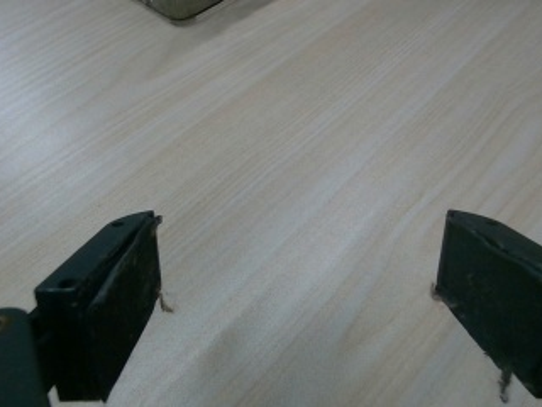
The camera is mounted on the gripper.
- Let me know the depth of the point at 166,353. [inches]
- Close to 5.0 in.
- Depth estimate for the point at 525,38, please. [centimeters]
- Somewhere near 21.4 cm.
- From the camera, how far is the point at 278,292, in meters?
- Close to 0.137 m.
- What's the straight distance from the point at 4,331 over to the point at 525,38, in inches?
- 10.8 in
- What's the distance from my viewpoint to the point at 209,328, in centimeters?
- Roughly 13.1 cm from the viewpoint.
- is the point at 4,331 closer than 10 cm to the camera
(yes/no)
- yes
